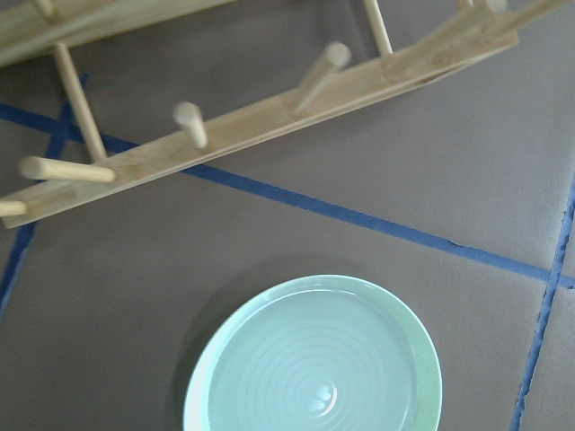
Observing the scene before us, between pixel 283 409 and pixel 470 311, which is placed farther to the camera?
pixel 470 311

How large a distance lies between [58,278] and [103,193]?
72 millimetres

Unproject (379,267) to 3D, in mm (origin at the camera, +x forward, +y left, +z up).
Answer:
(322, -71, -38)

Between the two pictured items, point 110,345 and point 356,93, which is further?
point 110,345

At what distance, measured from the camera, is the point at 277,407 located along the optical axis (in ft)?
0.998

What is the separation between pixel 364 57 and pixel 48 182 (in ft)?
0.769

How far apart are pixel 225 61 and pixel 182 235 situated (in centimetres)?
12.6

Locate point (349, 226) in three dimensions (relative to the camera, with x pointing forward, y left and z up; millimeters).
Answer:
(317, -46, -7)

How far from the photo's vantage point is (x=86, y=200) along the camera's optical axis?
256mm

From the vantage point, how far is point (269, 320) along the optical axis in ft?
0.989

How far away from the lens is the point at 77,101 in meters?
0.267

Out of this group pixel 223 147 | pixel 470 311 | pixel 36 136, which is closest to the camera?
pixel 223 147

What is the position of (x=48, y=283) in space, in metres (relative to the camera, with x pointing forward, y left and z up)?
(0.276, 0.158, -0.043)

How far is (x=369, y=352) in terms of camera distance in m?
0.318

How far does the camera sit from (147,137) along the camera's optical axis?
284 mm

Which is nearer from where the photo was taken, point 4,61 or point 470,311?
point 4,61

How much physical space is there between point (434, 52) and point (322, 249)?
15.1 cm

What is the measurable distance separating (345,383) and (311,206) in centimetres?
13.6

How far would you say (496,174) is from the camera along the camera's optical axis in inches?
13.48

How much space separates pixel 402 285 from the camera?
0.327 m

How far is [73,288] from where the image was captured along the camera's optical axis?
0.908 ft

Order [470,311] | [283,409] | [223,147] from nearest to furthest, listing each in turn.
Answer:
[223,147], [283,409], [470,311]

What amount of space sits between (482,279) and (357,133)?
15.9 cm
